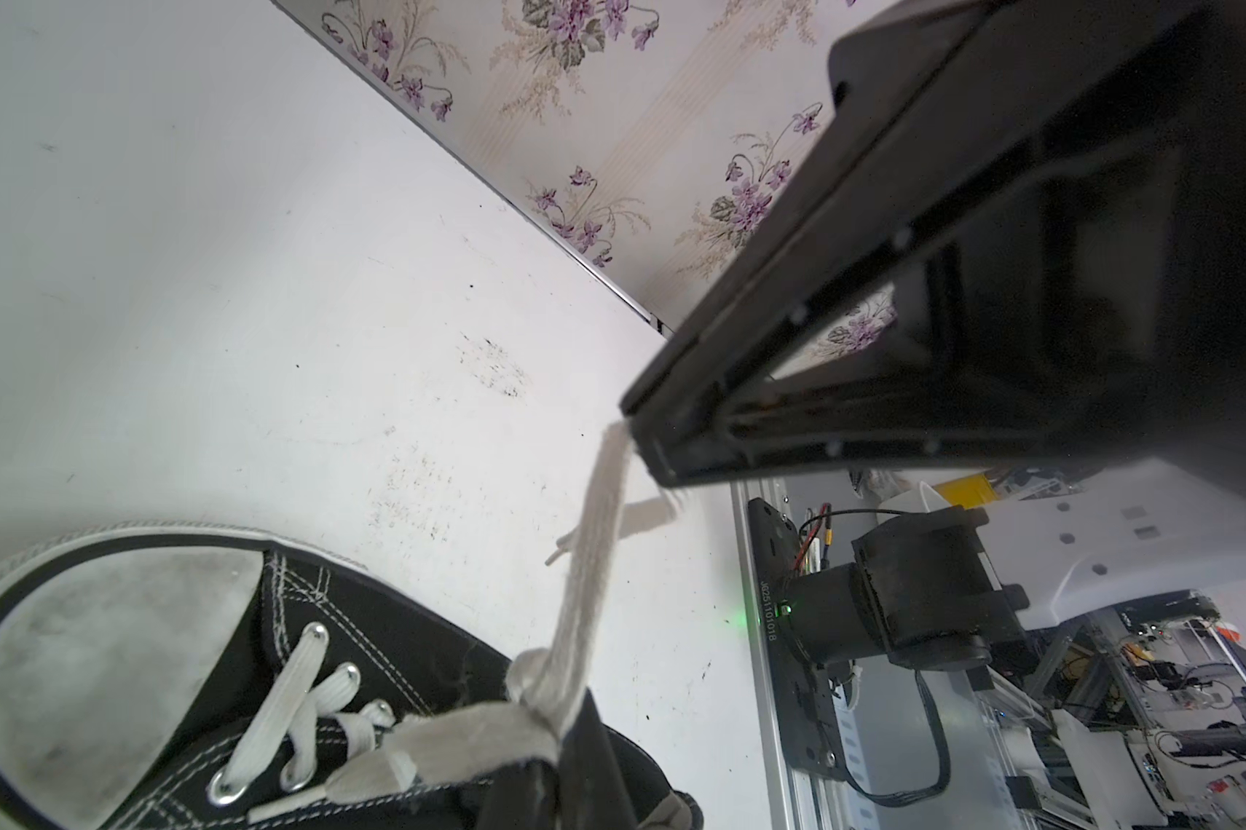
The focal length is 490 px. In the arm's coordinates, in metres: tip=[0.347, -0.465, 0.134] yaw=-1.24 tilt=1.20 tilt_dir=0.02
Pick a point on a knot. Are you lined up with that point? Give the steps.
Knot: at (539, 684)
Spot straight below the gripper: (388, 744)
Offset right in the picture: about -0.009 m (measured in the arm's xy plane; from this camera angle, the point appears right of the landing spot)
Offset up in the picture: about 0.002 m
Picture right, in the arm's axes = (cos(yaw), sin(yaw)) = (cos(-1.24), sin(-1.24)) = (0.325, -0.946)
Picture up, in the arm's axes = (-sin(yaw), cos(yaw)) = (0.946, 0.325)
Move = offset right * picture right + offset up * picture up = -0.009 * (0.325, -0.946) + 0.002 * (0.946, 0.325) = (-0.001, 0.009) m
Goal = tip + move = (0.347, -0.465) + (-0.001, 0.009) = (0.346, -0.456) m
Distance to move = sqrt((-0.001)^2 + 0.009^2) = 0.009 m
Lined up (within 0.02 m)? 0.009 < 0.02, so yes
